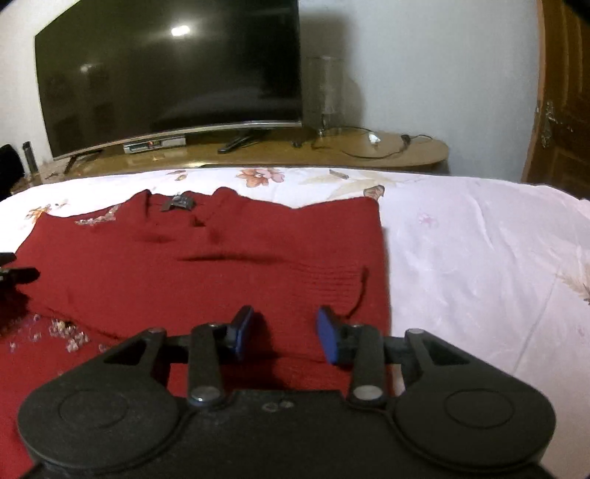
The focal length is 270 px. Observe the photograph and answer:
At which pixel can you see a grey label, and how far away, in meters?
[179,203], 0.294 meters

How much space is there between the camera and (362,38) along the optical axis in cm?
73.4

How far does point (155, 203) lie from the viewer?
1.001 ft

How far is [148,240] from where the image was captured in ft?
0.770

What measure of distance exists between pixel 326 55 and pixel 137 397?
106.9 centimetres

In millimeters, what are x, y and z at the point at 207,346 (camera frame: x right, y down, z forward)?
(-26, 31, 83)

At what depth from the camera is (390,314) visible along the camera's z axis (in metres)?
0.167

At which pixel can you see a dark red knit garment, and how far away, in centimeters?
(202,266), 20.0 centimeters

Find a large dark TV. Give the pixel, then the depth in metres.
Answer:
[169, 73], 0.691 metres

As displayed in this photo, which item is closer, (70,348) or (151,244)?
(70,348)

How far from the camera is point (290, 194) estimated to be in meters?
0.313

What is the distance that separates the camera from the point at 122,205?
0.305 m

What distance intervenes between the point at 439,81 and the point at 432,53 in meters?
0.115

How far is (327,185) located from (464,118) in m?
0.924

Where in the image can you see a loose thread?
(362, 293)

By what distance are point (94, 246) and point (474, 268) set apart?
1.176 ft

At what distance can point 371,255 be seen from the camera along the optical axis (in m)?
0.193

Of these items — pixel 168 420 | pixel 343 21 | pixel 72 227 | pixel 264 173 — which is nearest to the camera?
pixel 168 420

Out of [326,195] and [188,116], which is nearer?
[326,195]

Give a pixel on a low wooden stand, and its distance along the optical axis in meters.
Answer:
(369, 155), 0.707 meters

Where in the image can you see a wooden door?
[564,110]

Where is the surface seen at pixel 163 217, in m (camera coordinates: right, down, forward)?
(-0.133, -0.036, 0.275)

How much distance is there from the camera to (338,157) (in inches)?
27.37
